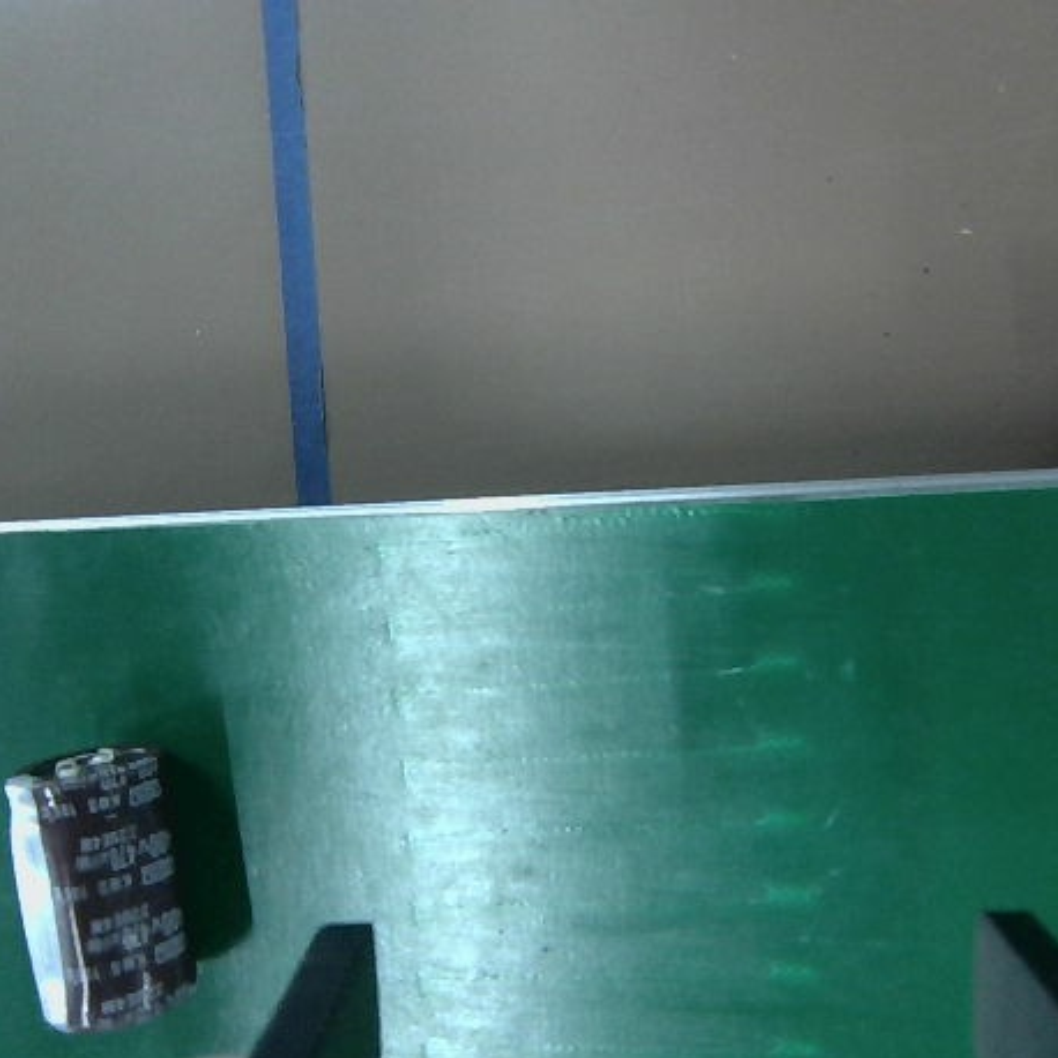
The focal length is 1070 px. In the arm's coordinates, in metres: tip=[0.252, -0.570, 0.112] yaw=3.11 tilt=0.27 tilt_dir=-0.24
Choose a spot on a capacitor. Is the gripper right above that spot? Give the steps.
Capacitor: at (88, 830)
Going straight down, the gripper lands at: (719, 848)
Offset right in the image ≈ -0.127 m
Offset up in the image ≈ 0.002 m
Image right, in the arm's axes = (cos(yaw), sin(yaw)) = (cos(3.11), sin(3.11)) = (-1.000, 0.032)
Image up, in the arm's axes = (-sin(yaw), cos(yaw)) = (-0.032, -1.000)
Move = offset right × image right + offset up × image up = -0.127 × (-1.000, 0.032) + 0.002 × (-0.032, -1.000) = (0.127, -0.006) m
Target = tip + move = (0.252, -0.570) + (0.127, -0.006) = (0.379, -0.576) m
Length of the move = √(0.127² + (-0.006)²) = 0.127 m
Lined up (within 0.02 m)? 0.127 ≥ 0.02, so no
